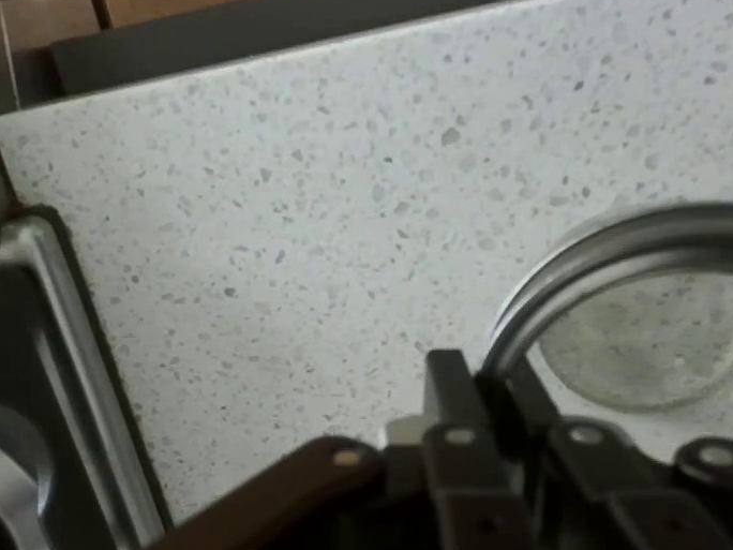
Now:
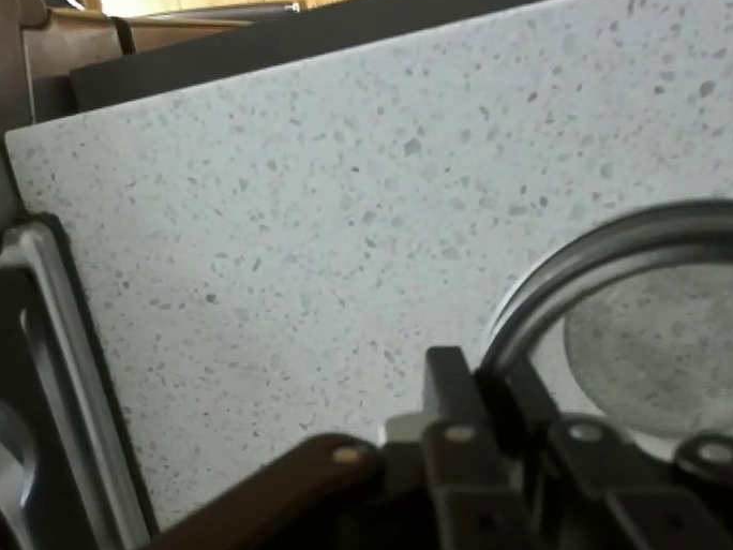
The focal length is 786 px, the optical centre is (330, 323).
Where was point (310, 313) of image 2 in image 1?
[336, 305]
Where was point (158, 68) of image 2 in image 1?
[151, 40]
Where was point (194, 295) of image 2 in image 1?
[211, 289]
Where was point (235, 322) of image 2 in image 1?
[255, 315]
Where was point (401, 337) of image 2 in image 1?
[432, 328]
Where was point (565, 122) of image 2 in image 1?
[611, 112]
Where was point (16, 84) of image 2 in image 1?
out of view
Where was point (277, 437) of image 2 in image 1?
[299, 429]
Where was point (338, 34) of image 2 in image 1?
[355, 9]
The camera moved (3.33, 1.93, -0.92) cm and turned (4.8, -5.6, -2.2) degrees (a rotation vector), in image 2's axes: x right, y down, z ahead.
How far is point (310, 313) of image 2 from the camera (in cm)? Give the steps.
In image 1: (336, 305)
Lens distortion: small
With the camera's turn undone = (336, 305) rotated by (-4.8, 5.6, 2.2) degrees = (413, 373)
Parallax in x = 413 - 310 = 103 px
Pixels from centre = 413 - 330 = 83 px
Depth = (focal length * move right - pixels from centre * move ahead) / parallax = (786 * 3.33 - 83 * (-0.92)) / 103 = (2617.38 - (-76.36)) / 103 = 2693.74 / 103 = 26.2 cm
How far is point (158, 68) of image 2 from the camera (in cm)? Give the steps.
In image 1: (151, 40)
Lens distortion: small
With the camera's turn undone = (151, 40) rotated by (-4.8, 5.6, 2.2) degrees = (243, 111)
Parallax in x = 243 - 158 = 85 px
Pixels from centre = 243 - 330 = -87 px
Depth = (focal length * move right - pixels from centre * move ahead) / parallax = (786 * 3.33 - (-87) * (-0.92)) / 85 = (2617.38 - 80.04) / 85 = 2537.34 / 85 = 29.9 cm
